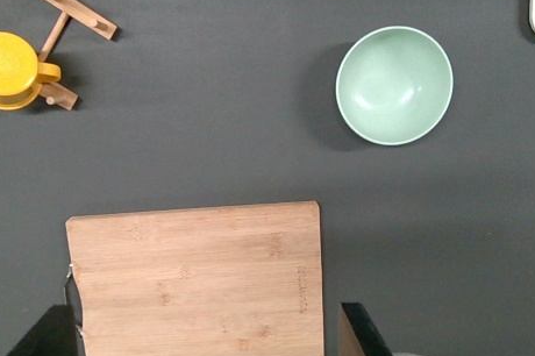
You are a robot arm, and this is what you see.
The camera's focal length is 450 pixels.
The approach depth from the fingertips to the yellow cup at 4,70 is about 31 centimeters.
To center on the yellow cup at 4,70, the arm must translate left.
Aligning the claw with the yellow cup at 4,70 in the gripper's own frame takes 23 centimeters left and 13 centimeters up.
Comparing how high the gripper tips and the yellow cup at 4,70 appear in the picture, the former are lower.
